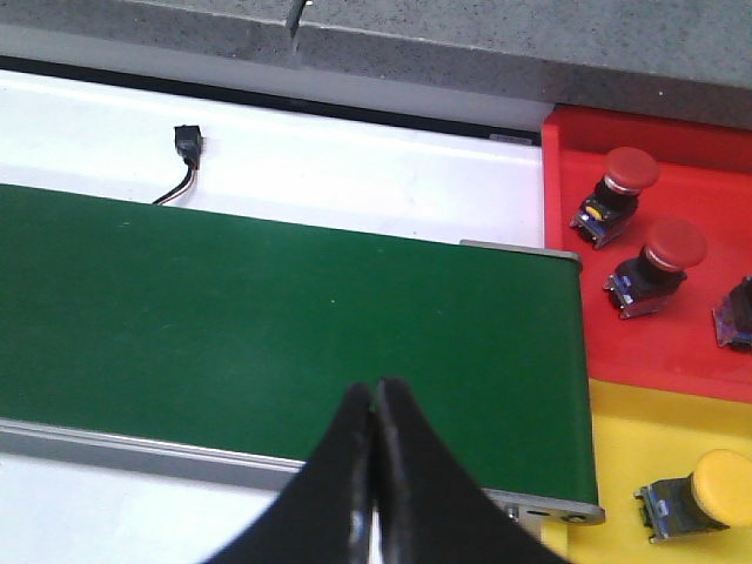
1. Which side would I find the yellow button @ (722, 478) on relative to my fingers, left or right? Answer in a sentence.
In the photo, the yellow button @ (722, 478) is found to the right of the gripper.
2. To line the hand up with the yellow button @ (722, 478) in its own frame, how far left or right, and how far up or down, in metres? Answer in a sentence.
The in-plane displacement from the gripper axis to the yellow button @ (722, 478) amounts to 0.169 m to the right and 0.128 m down.
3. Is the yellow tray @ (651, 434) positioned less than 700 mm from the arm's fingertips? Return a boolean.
true
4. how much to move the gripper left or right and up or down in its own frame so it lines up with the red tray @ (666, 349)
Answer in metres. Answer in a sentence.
To center the red tray @ (666, 349) on the tool axis, the gripper moves 0.202 m to the right and 0.126 m down.
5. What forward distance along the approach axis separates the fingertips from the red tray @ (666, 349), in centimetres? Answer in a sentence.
The remaining forward travel before the fingers are even with the red tray @ (666, 349) is 26.8 cm.
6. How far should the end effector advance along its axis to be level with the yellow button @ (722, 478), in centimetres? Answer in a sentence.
The approach-axis offset between the TCP and the yellow button @ (722, 478) is 13.7 cm.
